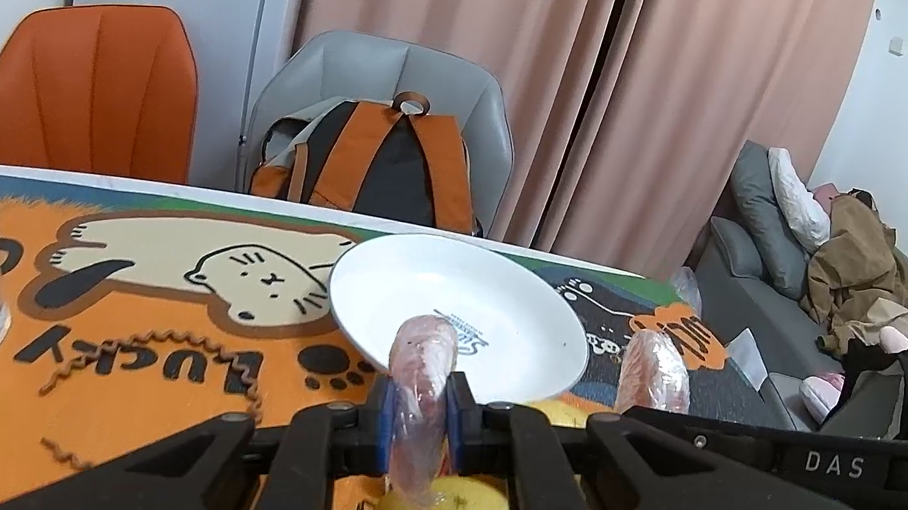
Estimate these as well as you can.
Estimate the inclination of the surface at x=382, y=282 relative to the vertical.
Around 57°
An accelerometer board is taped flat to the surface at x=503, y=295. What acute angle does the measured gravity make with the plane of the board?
Around 52°
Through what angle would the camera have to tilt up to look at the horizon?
Around 27°
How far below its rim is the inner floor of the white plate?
Around 0.033 meters
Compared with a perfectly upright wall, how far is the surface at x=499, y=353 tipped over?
Around 89°
